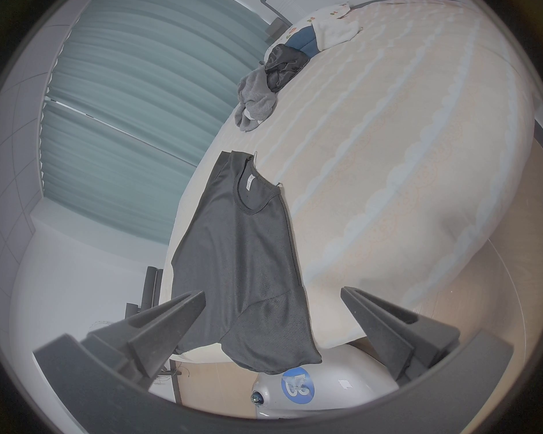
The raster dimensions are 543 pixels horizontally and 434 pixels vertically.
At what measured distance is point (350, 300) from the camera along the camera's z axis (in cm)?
7.8

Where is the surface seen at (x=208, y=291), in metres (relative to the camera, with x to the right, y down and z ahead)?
(-0.131, 0.155, 0.276)

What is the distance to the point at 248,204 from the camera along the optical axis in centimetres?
27.6

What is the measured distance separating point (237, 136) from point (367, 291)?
2.029 feet

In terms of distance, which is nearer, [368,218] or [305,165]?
[368,218]

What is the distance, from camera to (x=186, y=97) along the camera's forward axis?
1.076 m

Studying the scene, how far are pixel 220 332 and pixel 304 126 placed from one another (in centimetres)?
37.8

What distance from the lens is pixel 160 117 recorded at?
3.627 feet

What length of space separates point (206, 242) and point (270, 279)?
0.863 feet

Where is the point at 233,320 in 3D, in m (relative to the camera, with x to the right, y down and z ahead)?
(-0.055, 0.151, 0.187)

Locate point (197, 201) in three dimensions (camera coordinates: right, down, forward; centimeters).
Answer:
(-35.0, -7.4, 65.9)

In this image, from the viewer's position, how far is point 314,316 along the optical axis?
0.124 metres

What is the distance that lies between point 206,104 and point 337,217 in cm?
168.9

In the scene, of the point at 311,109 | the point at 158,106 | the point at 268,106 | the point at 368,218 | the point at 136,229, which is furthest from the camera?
the point at 136,229

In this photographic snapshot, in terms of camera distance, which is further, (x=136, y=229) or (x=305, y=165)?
(x=136, y=229)

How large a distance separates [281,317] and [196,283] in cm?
29.7

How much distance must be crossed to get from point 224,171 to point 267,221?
0.930 ft

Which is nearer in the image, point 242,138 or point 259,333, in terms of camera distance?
point 259,333

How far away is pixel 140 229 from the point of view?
1.905 metres

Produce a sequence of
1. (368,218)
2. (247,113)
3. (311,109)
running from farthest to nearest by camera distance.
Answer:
1. (247,113)
2. (311,109)
3. (368,218)

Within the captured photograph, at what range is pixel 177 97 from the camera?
3.423 ft

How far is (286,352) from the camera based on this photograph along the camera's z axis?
12.3 centimetres

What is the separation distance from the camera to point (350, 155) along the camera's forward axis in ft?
0.489
